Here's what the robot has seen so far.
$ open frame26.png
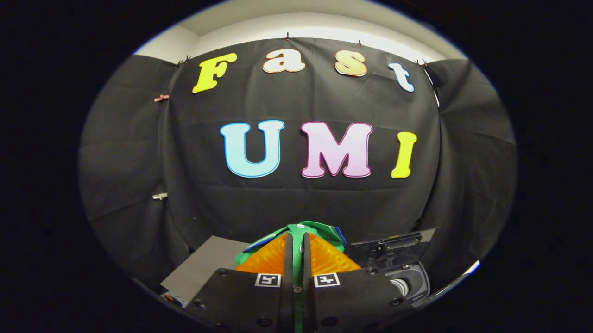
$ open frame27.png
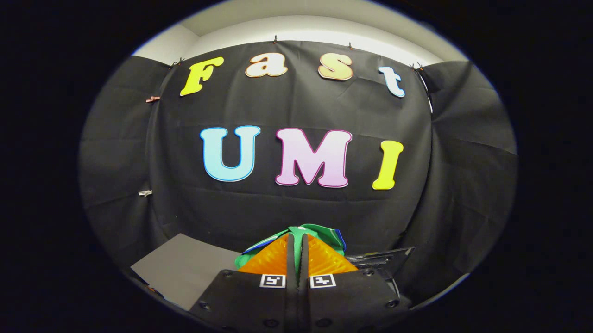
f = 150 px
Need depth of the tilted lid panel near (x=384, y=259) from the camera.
0.349 meters

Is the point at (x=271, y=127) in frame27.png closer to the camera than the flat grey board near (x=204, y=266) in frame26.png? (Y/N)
N

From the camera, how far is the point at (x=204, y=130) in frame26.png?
0.689 meters

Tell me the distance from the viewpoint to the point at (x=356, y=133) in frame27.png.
0.711 meters

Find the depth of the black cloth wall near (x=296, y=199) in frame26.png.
0.789 meters

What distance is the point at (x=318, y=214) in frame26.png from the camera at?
0.806 meters

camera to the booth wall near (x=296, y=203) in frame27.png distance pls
0.770 meters

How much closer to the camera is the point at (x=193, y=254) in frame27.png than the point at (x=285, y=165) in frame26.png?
0.449 meters

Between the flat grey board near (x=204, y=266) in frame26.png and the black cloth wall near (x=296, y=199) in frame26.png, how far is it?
0.593 meters

